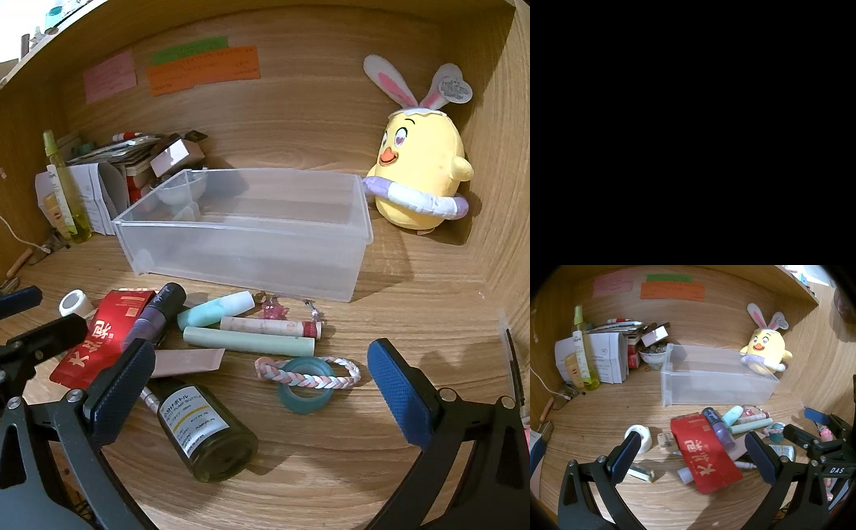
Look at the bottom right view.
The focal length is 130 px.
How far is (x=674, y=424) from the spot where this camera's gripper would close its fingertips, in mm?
55

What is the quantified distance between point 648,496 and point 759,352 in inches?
18.17

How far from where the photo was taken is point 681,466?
155 mm

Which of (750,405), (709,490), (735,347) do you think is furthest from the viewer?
(735,347)

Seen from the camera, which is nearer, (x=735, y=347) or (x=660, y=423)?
(x=660, y=423)

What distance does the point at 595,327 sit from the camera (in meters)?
0.281

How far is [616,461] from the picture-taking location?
0.063m

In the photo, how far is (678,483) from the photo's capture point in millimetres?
135

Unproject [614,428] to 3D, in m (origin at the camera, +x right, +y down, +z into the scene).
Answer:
(-0.138, 0.056, 0.184)

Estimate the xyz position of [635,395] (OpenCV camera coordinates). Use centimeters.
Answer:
(-12.6, -0.2, 25.6)

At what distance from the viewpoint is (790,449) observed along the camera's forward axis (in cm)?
12.7

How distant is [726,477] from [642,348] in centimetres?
35.6

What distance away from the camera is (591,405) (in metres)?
0.212

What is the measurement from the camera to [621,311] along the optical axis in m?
0.288

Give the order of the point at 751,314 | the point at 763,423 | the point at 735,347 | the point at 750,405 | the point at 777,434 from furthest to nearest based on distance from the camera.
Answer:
the point at 735,347 > the point at 751,314 > the point at 750,405 > the point at 763,423 > the point at 777,434

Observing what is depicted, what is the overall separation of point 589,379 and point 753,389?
383 mm

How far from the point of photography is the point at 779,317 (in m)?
0.323

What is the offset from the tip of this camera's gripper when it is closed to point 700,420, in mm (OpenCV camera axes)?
(12, 2, 59)

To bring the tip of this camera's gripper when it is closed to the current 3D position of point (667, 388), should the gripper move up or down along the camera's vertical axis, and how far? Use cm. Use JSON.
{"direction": "up", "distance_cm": 4.9}

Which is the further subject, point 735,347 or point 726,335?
point 735,347

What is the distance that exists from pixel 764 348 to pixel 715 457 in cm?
37.4

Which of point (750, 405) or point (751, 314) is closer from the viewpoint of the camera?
point (750, 405)

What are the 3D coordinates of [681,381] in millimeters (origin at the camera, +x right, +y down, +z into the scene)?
(-19, -26, 209)

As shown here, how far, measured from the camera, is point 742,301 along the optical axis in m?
0.337

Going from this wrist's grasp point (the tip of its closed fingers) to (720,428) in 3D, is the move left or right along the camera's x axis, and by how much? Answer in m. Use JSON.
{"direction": "right", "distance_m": 0.041}

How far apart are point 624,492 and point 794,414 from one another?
0.414 metres

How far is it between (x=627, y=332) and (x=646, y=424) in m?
0.208
